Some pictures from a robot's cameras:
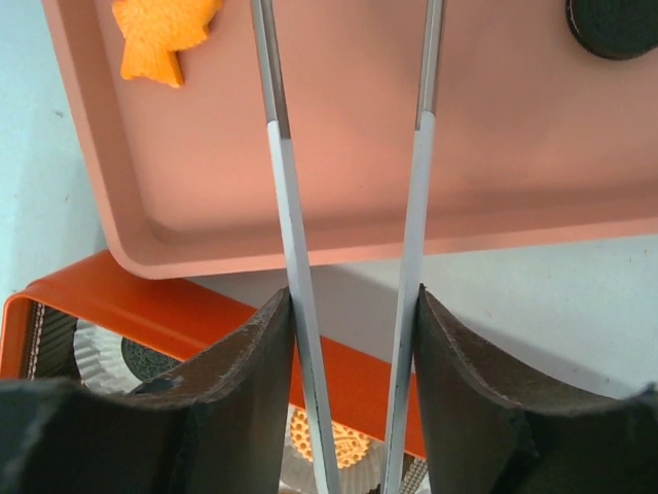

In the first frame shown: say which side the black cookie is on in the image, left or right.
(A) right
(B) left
(A)
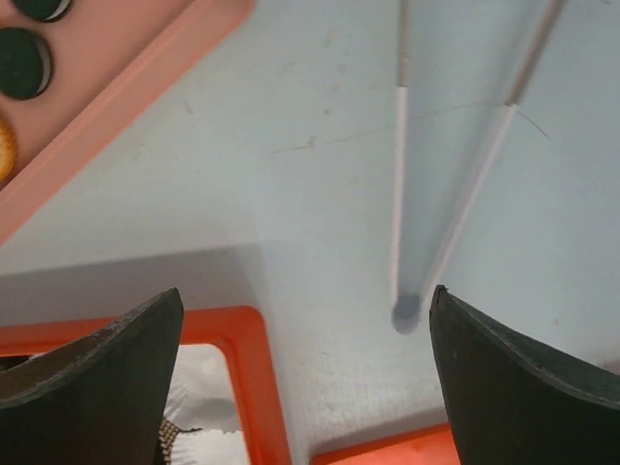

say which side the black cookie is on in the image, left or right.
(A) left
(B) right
(A)
